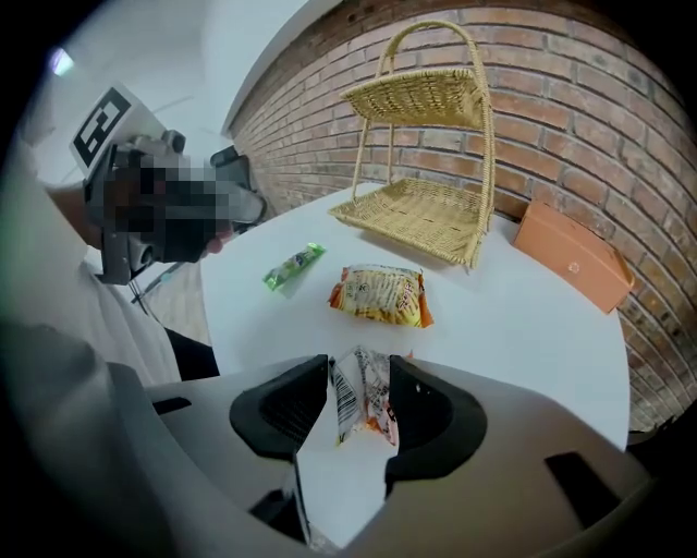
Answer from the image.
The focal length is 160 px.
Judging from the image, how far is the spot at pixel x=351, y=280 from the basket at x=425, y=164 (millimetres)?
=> 461 millimetres.
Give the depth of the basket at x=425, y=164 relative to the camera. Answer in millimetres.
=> 401 millimetres.
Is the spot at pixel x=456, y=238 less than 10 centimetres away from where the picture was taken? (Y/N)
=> N.
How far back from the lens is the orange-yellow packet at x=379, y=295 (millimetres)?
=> 154 millimetres.
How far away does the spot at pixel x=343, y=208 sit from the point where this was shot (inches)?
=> 10.8 inches.
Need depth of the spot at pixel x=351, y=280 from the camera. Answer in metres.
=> 0.153 metres.
